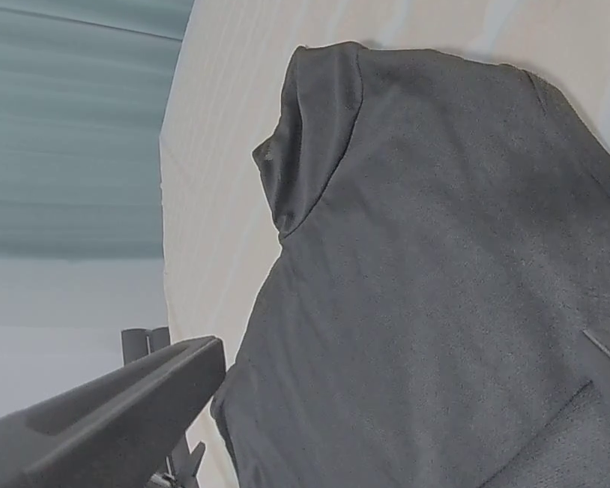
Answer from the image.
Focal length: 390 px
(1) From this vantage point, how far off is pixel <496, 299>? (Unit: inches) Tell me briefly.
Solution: 6.1 inches or so.
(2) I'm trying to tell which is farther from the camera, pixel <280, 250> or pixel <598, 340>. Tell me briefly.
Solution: My answer is pixel <280, 250>.
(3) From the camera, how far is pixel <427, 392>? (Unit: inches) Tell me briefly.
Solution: Looks like 7.9 inches.
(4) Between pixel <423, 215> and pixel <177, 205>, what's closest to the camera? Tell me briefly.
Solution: Going with pixel <423, 215>.
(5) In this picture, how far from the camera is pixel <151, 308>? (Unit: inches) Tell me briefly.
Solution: About 98.4 inches from the camera.
